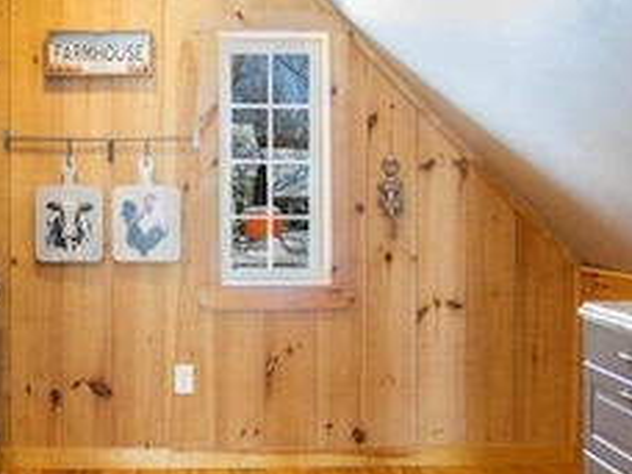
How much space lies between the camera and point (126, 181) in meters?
3.48

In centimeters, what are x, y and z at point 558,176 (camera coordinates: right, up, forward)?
(85, 23, 315)

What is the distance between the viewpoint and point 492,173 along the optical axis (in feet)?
12.2

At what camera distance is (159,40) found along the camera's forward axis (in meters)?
3.46

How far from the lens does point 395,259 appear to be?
3.71 meters

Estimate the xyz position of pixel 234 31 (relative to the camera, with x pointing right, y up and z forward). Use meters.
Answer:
(-0.36, 0.88, 3.51)

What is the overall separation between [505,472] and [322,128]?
5.49 feet

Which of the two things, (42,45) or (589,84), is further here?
(42,45)

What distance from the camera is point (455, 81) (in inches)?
122

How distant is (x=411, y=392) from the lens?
148 inches

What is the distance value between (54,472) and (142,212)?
1.17 metres

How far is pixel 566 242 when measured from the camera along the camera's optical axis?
3788 millimetres

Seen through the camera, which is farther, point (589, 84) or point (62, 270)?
point (62, 270)

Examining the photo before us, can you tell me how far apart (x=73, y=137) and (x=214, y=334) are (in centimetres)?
104

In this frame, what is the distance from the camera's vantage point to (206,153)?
352 cm

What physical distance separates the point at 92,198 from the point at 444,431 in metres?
1.84

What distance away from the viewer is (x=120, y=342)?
3.52 meters

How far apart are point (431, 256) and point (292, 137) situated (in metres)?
0.80

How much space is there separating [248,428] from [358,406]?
49 centimetres

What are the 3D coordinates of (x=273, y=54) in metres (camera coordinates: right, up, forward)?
(-0.20, 0.81, 3.63)
